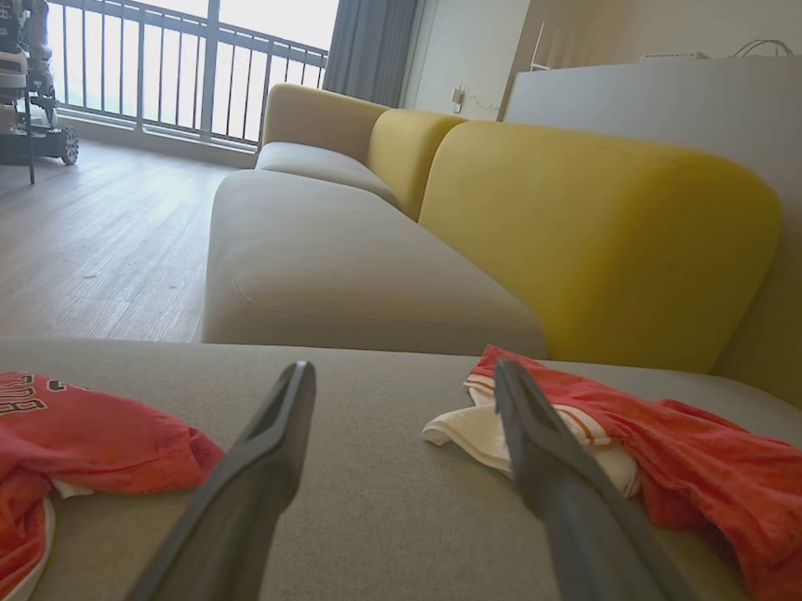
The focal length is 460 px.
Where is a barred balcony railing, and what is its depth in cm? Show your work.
Location: (159, 67)
Opposite edges: (161, 127), (187, 14)
Span in the image = √((187 − 161)² + (127 − 14)²) = 116 px
Real span ≈ 72.2 cm
Distance = focal length × real span ÷ span in the image = 460 × 72.2 ÷ 116 = 286.3 cm
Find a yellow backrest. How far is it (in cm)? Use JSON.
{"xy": [621, 228], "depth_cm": 73.3}
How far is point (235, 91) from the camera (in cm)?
304.1
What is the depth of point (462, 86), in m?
2.10
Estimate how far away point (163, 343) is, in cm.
41.7
